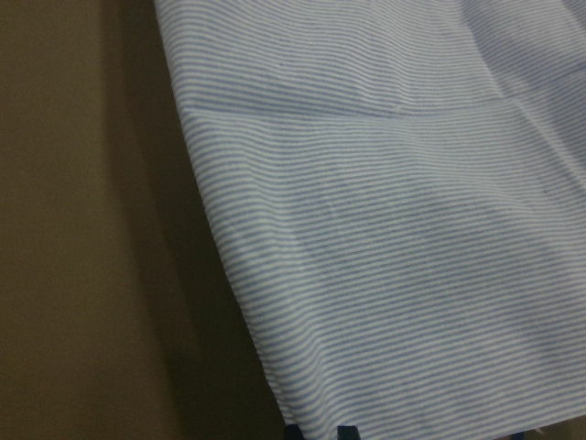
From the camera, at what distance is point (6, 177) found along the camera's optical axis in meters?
0.14

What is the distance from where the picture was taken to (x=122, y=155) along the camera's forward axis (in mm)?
163

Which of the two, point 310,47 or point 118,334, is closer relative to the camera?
point 118,334

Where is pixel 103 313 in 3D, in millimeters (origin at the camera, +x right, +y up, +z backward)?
(-66, -31, -148)

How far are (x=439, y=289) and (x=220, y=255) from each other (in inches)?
3.76

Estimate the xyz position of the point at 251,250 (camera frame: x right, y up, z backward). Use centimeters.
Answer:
(-1.5, -1.0, -15.3)

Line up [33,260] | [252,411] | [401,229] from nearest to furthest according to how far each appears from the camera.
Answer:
1. [33,260]
2. [252,411]
3. [401,229]

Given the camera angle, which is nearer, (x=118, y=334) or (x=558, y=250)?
(x=118, y=334)

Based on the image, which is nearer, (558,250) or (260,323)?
(260,323)

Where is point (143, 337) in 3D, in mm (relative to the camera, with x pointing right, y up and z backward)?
(-54, -41, -152)

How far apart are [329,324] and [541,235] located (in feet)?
0.39

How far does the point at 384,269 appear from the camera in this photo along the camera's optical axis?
181mm

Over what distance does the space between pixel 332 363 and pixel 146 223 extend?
89 mm

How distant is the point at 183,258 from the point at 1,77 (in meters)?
0.09

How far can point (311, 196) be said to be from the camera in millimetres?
181

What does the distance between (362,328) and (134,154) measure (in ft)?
0.37

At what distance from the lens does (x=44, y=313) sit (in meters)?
0.14

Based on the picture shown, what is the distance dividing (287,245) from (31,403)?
9.9 cm

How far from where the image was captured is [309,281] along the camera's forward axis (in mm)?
168

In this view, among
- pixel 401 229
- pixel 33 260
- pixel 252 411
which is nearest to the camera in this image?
pixel 33 260

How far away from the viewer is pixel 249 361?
6.57 inches

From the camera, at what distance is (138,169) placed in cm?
16.4

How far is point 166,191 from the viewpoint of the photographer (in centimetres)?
16.7
